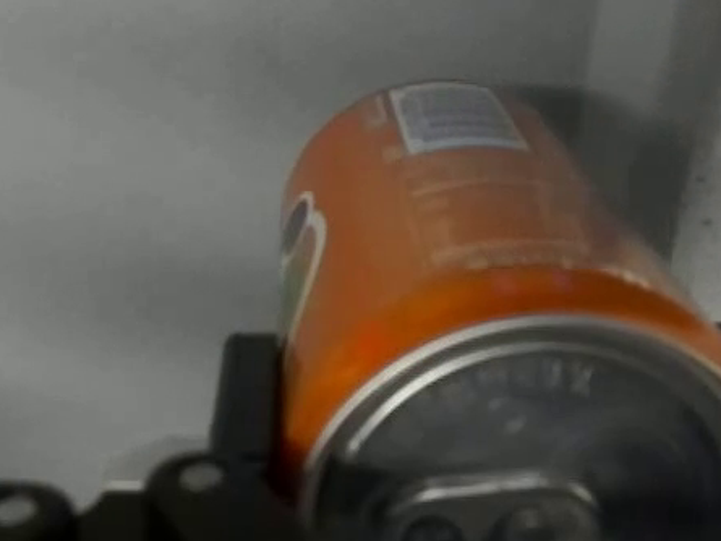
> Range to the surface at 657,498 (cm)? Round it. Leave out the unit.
14
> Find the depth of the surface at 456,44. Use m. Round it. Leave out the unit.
0.25
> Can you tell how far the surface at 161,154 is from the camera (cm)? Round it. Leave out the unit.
26
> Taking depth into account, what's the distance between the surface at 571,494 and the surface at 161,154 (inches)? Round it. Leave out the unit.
6
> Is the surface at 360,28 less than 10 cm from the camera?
no
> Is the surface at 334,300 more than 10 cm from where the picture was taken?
yes
